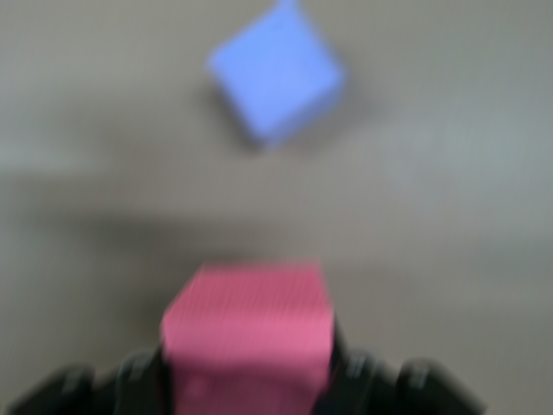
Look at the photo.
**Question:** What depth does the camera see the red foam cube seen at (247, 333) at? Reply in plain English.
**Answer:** About 11.4 cm.

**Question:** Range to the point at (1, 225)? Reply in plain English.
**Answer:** The point at (1, 225) sits about 28.7 cm away.

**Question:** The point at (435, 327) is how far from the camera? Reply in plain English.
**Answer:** 25.8 cm.

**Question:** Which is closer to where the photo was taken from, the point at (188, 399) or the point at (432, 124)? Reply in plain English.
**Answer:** That would be the point at (188, 399).

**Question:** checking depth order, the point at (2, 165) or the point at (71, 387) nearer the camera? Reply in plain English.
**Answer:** It's the point at (71, 387).

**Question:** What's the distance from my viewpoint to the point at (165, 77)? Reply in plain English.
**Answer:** Around 26.6 cm.

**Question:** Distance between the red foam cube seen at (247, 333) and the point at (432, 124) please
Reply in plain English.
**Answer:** It comes to 21.4 cm.

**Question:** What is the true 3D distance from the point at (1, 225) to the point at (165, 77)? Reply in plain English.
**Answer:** Around 19.3 cm, point to point.

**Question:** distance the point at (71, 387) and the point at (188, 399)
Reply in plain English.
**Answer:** My estimate is 3.8 cm.

